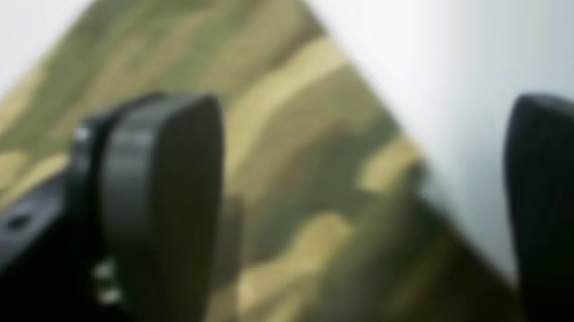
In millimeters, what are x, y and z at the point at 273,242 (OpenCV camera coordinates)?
(-3, 19, 141)

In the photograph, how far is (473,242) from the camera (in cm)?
12.0

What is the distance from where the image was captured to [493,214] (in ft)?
0.392

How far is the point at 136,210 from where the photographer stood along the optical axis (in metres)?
0.082

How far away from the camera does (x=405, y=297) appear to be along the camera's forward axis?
12.2 centimetres

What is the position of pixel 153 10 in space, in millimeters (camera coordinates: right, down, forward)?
(-37, -43, 177)

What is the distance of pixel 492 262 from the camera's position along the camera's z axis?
0.118 metres

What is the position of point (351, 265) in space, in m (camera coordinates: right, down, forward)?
(0.014, 0.023, 0.129)

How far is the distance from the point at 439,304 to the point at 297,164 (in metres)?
0.047

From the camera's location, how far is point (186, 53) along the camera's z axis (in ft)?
0.550

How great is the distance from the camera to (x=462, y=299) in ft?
0.389

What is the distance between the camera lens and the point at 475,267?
119 mm

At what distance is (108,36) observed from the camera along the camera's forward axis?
0.183 metres
